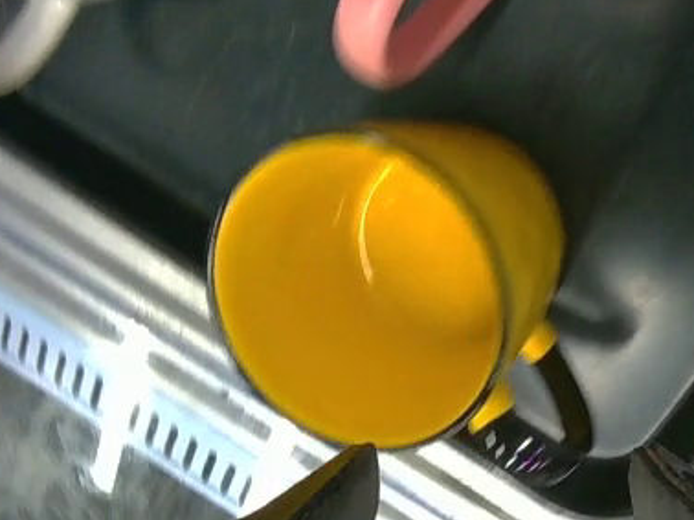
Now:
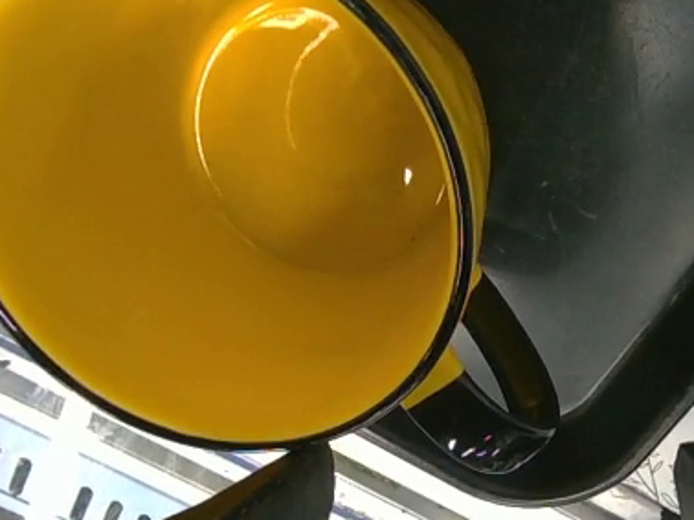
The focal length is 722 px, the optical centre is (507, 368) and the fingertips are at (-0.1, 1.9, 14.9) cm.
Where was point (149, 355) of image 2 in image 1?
[320, 388]
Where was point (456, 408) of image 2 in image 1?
[513, 431]
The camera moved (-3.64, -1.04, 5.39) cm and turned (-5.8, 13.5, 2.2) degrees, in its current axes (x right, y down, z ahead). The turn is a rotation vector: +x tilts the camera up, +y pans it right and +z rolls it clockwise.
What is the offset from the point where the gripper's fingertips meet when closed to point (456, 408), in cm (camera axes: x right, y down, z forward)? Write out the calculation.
Match in image 1: (513, 431)
Lens distortion: small
Corrected for the turn = (513, 431) rotated by (5.8, -13.5, -2.2) degrees = (341, 361)
Shift in x = 341 - 456 = -115 px
Pixels from centre = 341 - 507 = -166 px
Depth = (focal length * move right - pixels from centre * move ahead) / shift = (722 * (-3.64) - (-166) * 5.39) / (-115) = (-2628.08 - (-894.74)) / (-115) = -1733.34 / (-115) = 15.1 cm
Right of the camera = (x - centre x) * depth / focal length = (456 - 507) * 15.1 / 722 = -1.1 cm
Down from the camera = (y - centre y) * depth / focal length = (408 - 368) * 15.1 / 722 = 0.8 cm
Offset = (right, down, depth) - fingertips = (-1.1, 0.8, 15.1) - (-0.1, 1.9, 14.9) = (-1.0, -1.1, 0.2) cm
Would the fingertips close on that exact spot? maybe
